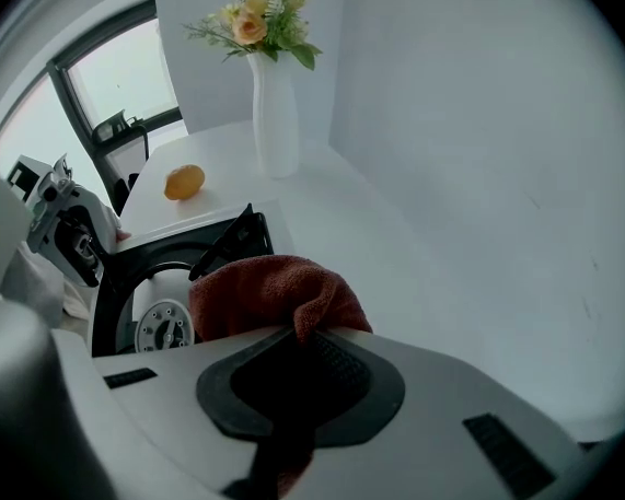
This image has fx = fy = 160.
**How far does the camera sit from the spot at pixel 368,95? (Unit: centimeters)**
66.2 cm

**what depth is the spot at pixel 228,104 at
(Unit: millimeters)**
706 mm

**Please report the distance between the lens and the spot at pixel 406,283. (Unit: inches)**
9.4 in

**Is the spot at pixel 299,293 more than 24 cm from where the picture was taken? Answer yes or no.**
no

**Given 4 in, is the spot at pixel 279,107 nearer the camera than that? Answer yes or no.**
no

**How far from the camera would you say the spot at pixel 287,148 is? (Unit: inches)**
11.3 in

